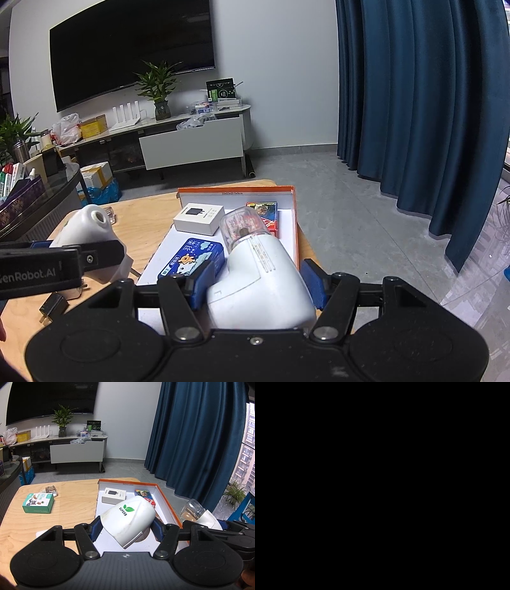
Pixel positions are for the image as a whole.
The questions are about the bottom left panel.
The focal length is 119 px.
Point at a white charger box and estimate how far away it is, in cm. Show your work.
Position in the image: (114, 496)
Endpoints: (102, 494), (125, 498)
Size in the image = sqrt((125 - 102)^2 + (498 - 494)^2) = 23 px
Physical size ≈ 7.6 cm
Distance from the camera = focal length * physical size / size in the image = 119 * 7.6 / 23 = 39.3 cm
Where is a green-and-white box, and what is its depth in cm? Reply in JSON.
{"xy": [38, 503], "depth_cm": 28.5}
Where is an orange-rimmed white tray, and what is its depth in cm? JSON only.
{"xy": [166, 500], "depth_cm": 38.8}
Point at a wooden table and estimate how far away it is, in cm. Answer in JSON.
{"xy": [68, 503], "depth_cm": 36.1}
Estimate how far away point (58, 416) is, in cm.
100.6
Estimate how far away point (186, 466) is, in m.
1.11
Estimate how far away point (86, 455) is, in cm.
121.5
